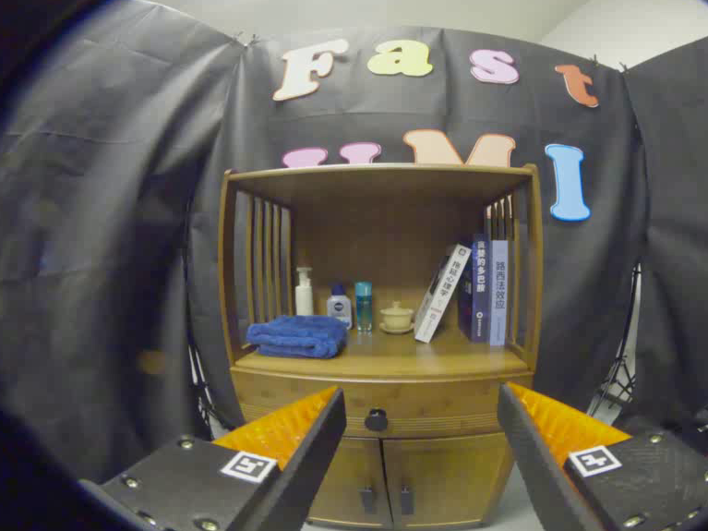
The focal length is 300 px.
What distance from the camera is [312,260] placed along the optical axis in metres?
0.846

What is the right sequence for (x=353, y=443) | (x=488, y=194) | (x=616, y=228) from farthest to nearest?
(x=616, y=228), (x=488, y=194), (x=353, y=443)

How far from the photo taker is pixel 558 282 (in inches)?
31.47

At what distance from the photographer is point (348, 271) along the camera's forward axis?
0.830 metres

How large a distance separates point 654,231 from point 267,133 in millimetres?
1496

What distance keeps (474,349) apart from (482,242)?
0.850 feet

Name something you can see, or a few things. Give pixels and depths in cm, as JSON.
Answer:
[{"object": "wooden cabinet", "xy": [379, 365], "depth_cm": 50.9}, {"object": "dark round knob", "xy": [377, 420], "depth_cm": 43.2}, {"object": "small lidded cup", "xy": [396, 316], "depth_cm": 69.7}, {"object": "folded blue towel", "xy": [298, 335], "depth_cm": 54.9}]

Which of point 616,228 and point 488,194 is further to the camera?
point 616,228

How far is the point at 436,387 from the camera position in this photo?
43.8 cm

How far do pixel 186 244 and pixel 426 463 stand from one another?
3.094 feet

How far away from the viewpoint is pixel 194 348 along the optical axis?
896mm

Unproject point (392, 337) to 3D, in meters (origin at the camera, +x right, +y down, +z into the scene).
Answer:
(0.086, 0.193, 0.684)

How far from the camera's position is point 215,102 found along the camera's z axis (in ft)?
2.832

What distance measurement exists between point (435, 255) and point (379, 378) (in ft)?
1.476

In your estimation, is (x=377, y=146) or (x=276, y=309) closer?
(x=276, y=309)

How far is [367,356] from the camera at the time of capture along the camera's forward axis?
564 mm

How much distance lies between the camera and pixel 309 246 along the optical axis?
0.846 meters

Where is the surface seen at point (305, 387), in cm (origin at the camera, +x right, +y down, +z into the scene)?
(-9.3, 23.3, 47.3)
